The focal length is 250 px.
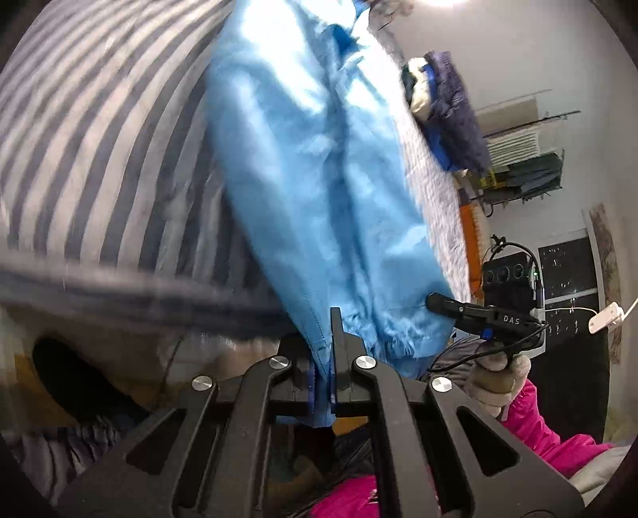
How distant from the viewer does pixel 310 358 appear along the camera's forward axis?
0.089 m

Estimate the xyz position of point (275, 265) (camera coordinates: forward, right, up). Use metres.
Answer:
(0.114, -0.020, -0.004)

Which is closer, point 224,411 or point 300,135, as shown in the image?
point 224,411

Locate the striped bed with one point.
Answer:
(99, 140)

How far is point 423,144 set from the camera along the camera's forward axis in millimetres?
539

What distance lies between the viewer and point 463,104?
473mm

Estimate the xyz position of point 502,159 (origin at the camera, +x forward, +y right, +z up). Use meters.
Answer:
(1.876, 1.909, 1.024)

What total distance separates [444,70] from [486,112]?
2110mm

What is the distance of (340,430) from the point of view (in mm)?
452

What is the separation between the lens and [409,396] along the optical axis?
0.219ft

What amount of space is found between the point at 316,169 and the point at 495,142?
249.8cm

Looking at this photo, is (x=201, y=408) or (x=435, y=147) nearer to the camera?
(x=201, y=408)

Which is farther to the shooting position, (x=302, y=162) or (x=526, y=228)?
(x=526, y=228)

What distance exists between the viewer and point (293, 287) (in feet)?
0.365

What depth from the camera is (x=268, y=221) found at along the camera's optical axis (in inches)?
4.49

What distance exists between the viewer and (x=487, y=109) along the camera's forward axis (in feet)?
5.553

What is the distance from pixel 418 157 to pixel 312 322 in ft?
1.667

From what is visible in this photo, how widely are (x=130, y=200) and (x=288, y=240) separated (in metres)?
0.109
